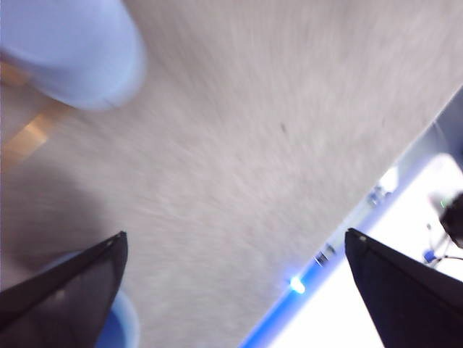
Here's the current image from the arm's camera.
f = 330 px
The end effector points straight at the racked cup at 72,50 after shifting 2.8 inches left and 2.8 inches up.
For the fingertips to be even with the racked cup at 72,50, the arm must advance 1.5 inches.
